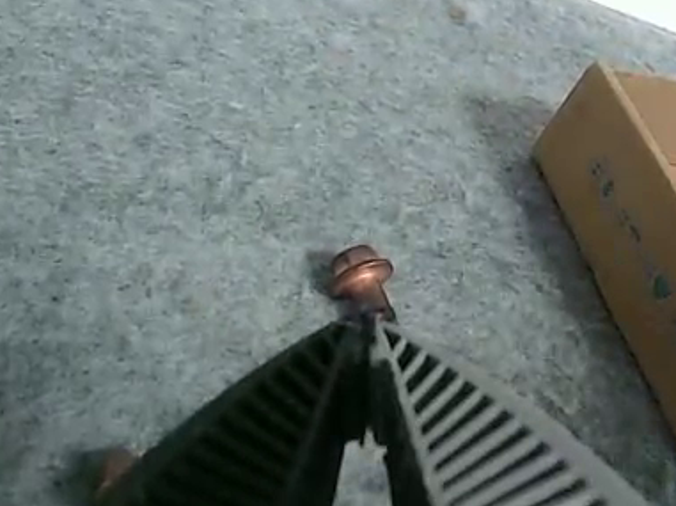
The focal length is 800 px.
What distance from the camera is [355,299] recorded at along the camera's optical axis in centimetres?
25.7

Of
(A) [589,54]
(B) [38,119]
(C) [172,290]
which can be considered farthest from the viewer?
(A) [589,54]

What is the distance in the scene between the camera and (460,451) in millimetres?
98

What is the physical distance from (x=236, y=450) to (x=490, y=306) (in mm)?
197

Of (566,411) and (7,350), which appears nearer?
(7,350)

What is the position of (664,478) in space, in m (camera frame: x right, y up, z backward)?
(0.107, -0.074, -0.258)

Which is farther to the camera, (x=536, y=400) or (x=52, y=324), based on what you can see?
(x=536, y=400)

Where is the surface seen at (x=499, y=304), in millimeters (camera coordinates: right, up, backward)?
(58, -19, -287)

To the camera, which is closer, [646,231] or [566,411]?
[566,411]

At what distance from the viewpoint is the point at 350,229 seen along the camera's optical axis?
28.7 centimetres

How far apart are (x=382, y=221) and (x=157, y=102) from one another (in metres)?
0.09

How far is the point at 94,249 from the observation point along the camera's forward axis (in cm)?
24.6

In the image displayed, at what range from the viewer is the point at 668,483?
258 mm

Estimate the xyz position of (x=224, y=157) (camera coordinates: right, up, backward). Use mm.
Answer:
(-40, 34, -291)

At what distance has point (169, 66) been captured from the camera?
314mm

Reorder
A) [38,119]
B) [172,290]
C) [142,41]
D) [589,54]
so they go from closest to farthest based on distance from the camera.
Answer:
[172,290] → [38,119] → [142,41] → [589,54]

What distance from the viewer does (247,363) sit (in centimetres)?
23.6

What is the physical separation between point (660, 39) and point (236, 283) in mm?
370

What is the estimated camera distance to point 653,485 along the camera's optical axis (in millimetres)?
255

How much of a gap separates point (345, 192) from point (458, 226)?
0.05 metres

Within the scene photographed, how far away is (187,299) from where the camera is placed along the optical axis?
0.24 m
